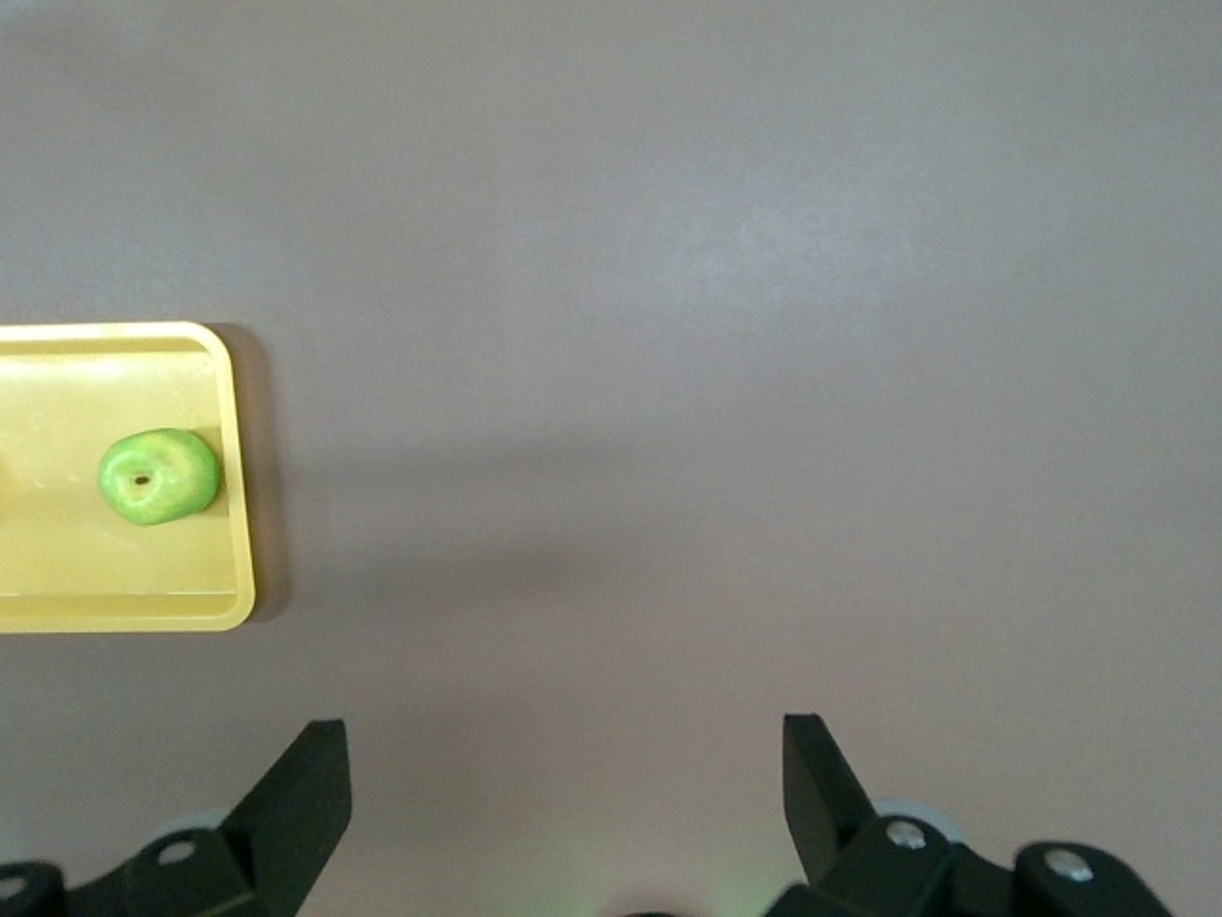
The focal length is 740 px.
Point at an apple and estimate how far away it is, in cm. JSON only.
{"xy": [159, 476], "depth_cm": 57.4}
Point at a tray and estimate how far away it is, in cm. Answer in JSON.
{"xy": [115, 612], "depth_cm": 64.5}
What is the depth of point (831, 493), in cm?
62.3
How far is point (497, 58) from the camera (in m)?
0.575
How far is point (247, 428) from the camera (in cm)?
63.3
